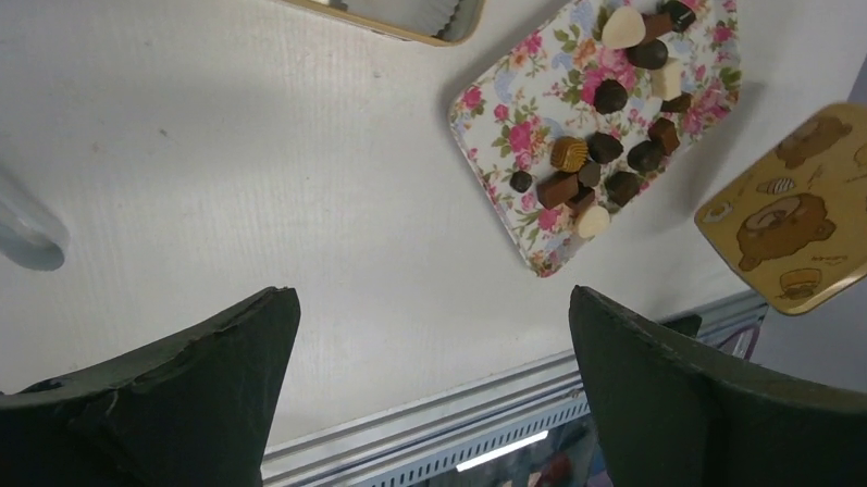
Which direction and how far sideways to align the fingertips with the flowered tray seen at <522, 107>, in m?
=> 0.071 right
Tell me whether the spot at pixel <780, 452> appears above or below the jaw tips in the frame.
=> below
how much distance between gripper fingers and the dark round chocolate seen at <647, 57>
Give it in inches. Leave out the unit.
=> 13.6
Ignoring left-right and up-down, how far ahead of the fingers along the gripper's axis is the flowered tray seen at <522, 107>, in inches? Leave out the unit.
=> 9.3
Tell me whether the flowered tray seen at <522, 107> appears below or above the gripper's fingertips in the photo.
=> above
